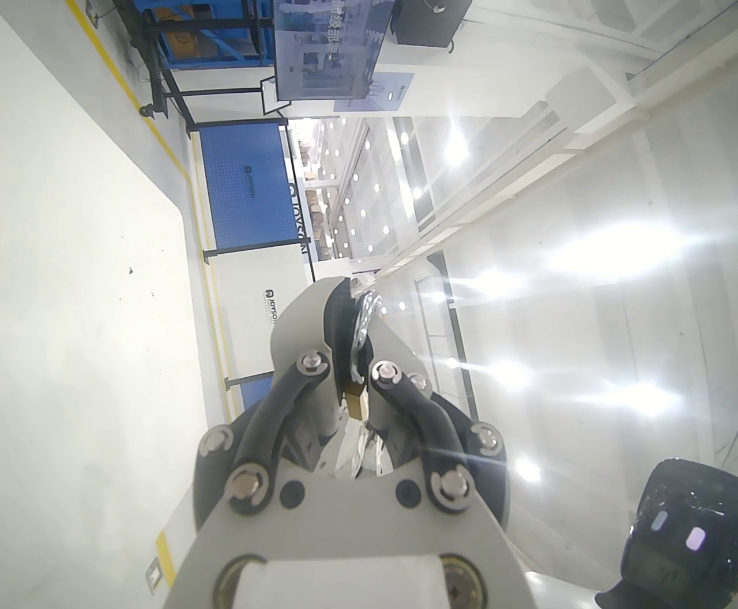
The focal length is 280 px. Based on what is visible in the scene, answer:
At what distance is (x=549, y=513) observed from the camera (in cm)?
412.8

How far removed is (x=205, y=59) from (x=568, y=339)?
5.22 meters

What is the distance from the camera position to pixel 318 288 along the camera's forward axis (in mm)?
121

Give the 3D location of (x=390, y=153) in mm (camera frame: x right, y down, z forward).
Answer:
(595, -2797, 5081)

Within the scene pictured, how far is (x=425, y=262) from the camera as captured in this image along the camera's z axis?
550.7cm

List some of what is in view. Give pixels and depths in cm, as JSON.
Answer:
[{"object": "blue partition panel", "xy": [248, 185], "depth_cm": 312.8}, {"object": "hanging screen", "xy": [328, 47], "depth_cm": 199.3}, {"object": "white panel", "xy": [271, 300], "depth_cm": 305.2}]

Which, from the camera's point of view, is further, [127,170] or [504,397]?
[504,397]

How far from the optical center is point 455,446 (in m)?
0.07

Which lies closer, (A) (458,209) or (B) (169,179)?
(B) (169,179)

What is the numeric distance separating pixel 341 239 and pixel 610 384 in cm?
558.9

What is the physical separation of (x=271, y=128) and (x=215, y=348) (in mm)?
2643

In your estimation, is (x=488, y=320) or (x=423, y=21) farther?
(x=488, y=320)

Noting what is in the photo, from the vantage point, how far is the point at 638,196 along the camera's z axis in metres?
2.87

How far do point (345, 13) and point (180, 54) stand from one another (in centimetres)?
153.2

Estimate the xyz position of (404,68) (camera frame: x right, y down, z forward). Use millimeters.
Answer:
(441, -2267, 2563)

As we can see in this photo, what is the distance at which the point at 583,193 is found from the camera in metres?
3.32

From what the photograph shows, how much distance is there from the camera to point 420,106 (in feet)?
10.25

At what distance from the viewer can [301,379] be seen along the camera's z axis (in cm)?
8.5
